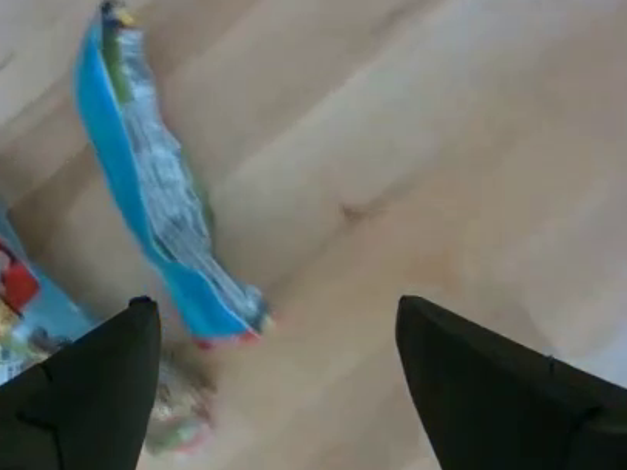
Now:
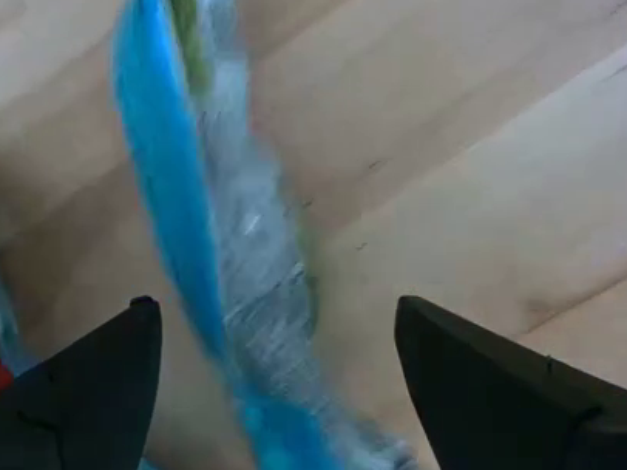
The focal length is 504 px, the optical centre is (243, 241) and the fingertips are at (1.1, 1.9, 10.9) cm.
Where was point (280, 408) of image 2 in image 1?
[190, 281]
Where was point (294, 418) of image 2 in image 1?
[202, 288]
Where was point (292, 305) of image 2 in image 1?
[193, 222]
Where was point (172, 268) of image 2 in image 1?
[121, 206]
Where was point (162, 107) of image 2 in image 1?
[106, 113]
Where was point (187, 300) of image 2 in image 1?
[130, 223]
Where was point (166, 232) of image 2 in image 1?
[115, 185]
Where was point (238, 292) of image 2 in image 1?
[160, 216]
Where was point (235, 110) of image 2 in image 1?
[147, 111]
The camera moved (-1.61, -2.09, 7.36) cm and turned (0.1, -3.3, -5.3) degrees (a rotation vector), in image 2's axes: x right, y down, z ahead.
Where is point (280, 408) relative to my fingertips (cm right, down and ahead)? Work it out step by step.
In image 1: (190, 281)
Lens distortion: small
With the camera's turn undone = (190, 281) rotated by (-0.1, 3.3, 5.3) degrees = (216, 278)
Parallax in y = 278 - 408 = -130 px
Pixels from centre = 278 - 241 = 37 px
Depth = (focal length × move down - pixels from centre × move ahead) / parallax = (504 × (-2.09) - 37 × 7.36) / (-130) = (-1053.36 - 272.32) / (-130) = -1325.68 / (-130) = 10.2 cm
Right of the camera = (x - centre x) × depth / focal length = (280 - 243) × 10.2 / 504 = 0.7 cm
Down from the camera = (y - centre y) × depth / focal length = (408 - 241) × 10.2 / 504 = 3.4 cm
From the fingertips = (right, down, depth) - fingertips = (0.7, 3.4, 10.2) - (1.1, 1.9, 10.9) = (-0.4, 1.5, -0.7) cm
Between the fingers? maybe
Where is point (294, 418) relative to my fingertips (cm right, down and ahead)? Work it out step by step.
In image 1: (202, 288)
Lens distortion: small
With the camera's turn undone = (202, 288) rotated by (-0.1, 3.3, 5.3) degrees = (227, 286)
Parallax in y = 286 - 418 = -132 px
Pixels from centre = 286 - 241 = 45 px
Depth = (focal length × move down - pixels from centre × move ahead) / parallax = (504 × (-2.09) - 45 × 7.36) / (-132) = (-1053.36 - 331.2) / (-132) = -1384.56 / (-132) = 10.5 cm
Right of the camera = (x - centre x) × depth / focal length = (294 - 243) × 10.5 / 504 = 1.1 cm
Down from the camera = (y - centre y) × depth / focal length = (418 - 241) × 10.5 / 504 = 3.7 cm
From the fingertips = (right, down, depth) - fingertips = (1.1, 3.7, 10.5) - (1.1, 1.9, 10.9) = (0.0, 1.8, -0.4) cm
Between the fingers? maybe
